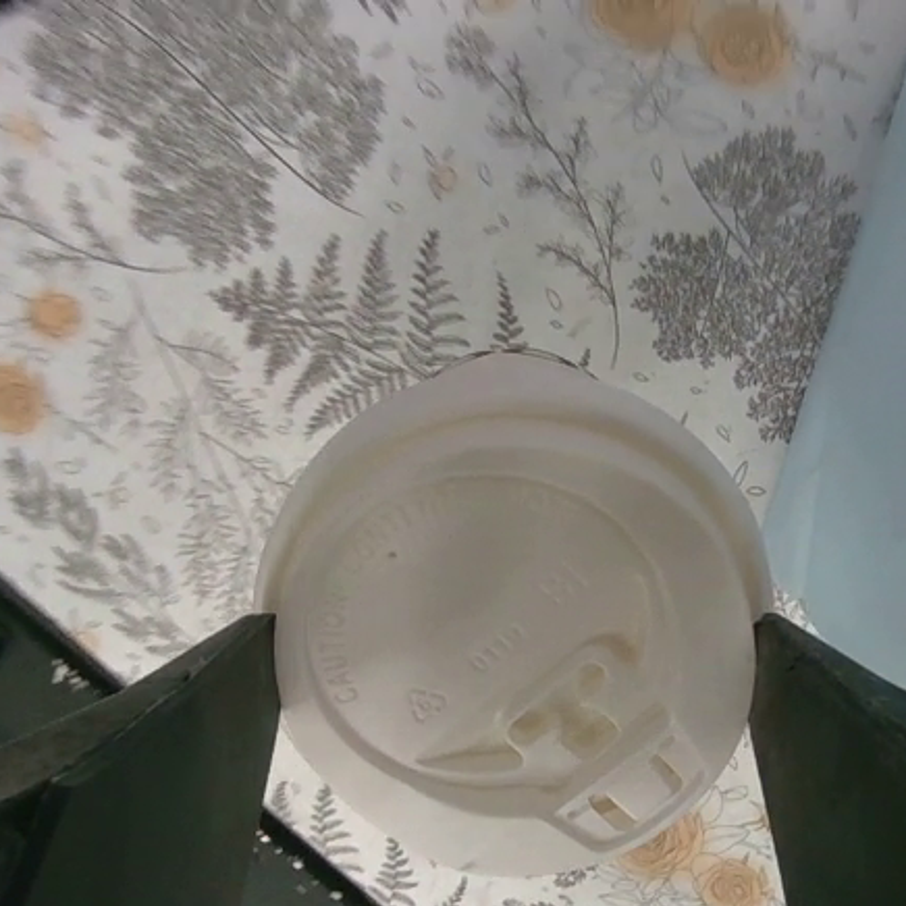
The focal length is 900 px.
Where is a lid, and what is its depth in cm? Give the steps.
Pixel: (518, 587)
Opposite edges: (403, 839), (626, 393)
Apparent size = √((626 − 403)² + (839 − 393)²) = 499 px
Real size ≈ 8.4 cm
Distance from the camera = focal length × real size / apparent size = 900 × 8.4 / 499 = 15.2 cm
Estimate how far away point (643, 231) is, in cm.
33.0
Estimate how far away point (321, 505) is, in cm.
13.8
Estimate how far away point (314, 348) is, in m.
0.34
